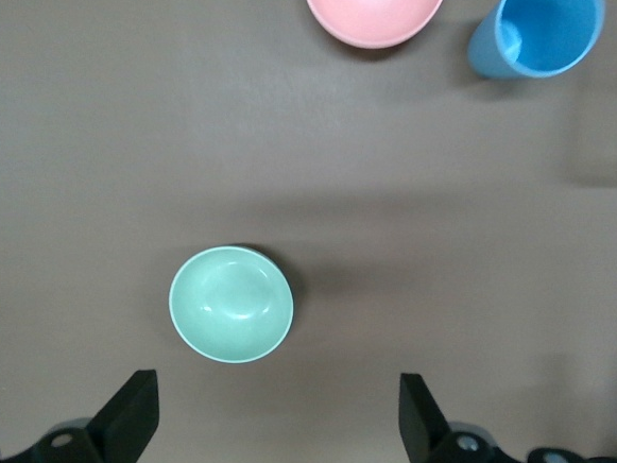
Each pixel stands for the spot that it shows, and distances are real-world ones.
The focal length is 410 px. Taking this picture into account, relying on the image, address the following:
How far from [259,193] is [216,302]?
140mm

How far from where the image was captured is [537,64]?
0.390 meters

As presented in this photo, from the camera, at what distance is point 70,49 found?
0.440 m

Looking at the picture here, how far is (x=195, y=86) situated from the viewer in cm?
44.5

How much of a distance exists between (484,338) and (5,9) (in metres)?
0.654

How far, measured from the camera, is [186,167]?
465mm

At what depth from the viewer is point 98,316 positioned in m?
0.510

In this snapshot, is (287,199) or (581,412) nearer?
(287,199)

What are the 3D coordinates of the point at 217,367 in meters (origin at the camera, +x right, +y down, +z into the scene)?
(-0.117, 0.174, 0.523)

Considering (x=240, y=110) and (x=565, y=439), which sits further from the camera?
(x=565, y=439)

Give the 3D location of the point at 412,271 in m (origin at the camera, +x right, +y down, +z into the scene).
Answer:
(0.123, 0.047, 0.486)

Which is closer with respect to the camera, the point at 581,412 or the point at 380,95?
the point at 380,95

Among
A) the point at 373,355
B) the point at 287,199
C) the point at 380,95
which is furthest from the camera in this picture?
the point at 373,355

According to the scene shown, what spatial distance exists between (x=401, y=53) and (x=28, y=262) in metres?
0.498

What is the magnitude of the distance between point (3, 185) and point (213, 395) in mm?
358

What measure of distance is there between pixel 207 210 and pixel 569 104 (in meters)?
0.417

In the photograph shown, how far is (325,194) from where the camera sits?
0.469 meters

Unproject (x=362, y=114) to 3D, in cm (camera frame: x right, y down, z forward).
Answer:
(5.9, -12.8, 44.8)

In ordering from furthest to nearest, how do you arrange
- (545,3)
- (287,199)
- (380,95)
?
(287,199) > (380,95) > (545,3)

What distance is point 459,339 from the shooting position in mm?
504

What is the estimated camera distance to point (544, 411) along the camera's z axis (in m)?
0.524

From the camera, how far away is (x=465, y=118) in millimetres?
446

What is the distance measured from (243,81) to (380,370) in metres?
0.381
